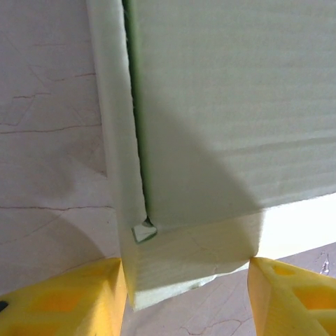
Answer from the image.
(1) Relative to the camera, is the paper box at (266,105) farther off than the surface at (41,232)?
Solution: no
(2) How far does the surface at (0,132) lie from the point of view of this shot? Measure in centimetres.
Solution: 8.0 centimetres
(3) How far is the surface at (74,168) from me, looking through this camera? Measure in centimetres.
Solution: 8.7 centimetres
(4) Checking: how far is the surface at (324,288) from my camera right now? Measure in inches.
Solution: 2.6 inches
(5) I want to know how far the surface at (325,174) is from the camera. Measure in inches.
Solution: 2.5 inches
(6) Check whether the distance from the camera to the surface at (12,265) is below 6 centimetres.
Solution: no
